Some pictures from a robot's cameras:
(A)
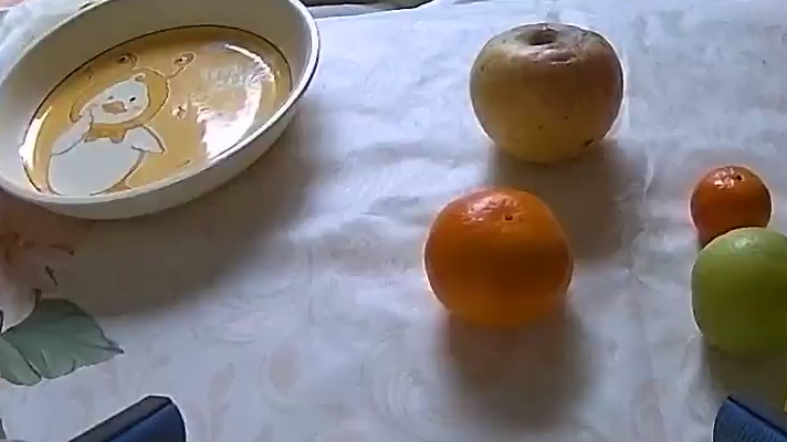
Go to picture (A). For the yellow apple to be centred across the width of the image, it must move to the left.
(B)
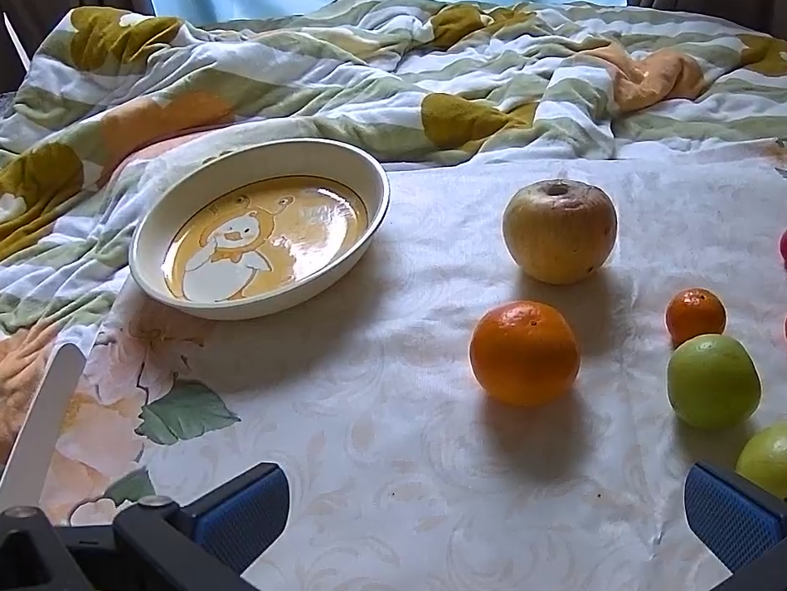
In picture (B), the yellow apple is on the right.
